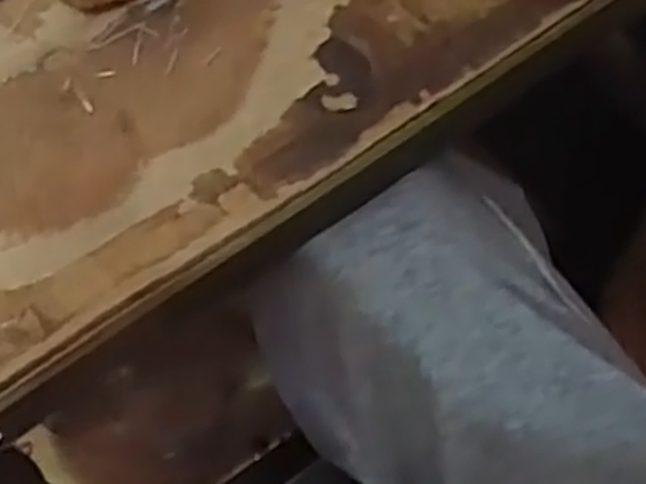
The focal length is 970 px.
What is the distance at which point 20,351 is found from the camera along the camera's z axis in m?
0.358

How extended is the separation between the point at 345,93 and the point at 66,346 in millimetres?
143

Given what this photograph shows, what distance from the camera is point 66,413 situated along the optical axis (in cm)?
106.3

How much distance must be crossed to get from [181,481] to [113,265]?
2.466 feet

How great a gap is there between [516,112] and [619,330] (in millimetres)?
352

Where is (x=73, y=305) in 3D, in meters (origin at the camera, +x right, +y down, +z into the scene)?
(-0.093, 0.024, 0.361)

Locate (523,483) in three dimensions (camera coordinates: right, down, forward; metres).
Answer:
(0.083, 0.100, 0.408)

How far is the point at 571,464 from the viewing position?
402mm

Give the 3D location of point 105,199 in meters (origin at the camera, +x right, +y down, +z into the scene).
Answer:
(-0.085, -0.017, 0.378)

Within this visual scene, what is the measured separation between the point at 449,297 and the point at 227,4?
5.97 inches

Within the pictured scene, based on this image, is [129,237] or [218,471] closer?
[129,237]

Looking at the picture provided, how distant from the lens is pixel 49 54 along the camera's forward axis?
1.314 ft

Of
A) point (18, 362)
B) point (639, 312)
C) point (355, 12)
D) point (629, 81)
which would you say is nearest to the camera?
point (18, 362)

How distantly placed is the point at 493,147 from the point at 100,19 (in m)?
0.791

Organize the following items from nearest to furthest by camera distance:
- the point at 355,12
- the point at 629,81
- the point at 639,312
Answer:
1. the point at 355,12
2. the point at 639,312
3. the point at 629,81

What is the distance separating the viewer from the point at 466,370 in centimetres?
39.8

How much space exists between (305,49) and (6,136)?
0.126 m

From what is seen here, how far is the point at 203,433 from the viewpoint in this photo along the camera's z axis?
1.077m

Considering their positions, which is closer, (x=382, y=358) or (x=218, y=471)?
(x=382, y=358)

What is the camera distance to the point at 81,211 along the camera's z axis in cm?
37.6

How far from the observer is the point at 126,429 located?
3.545 ft

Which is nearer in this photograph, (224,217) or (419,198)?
(224,217)

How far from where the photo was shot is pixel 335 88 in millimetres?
381
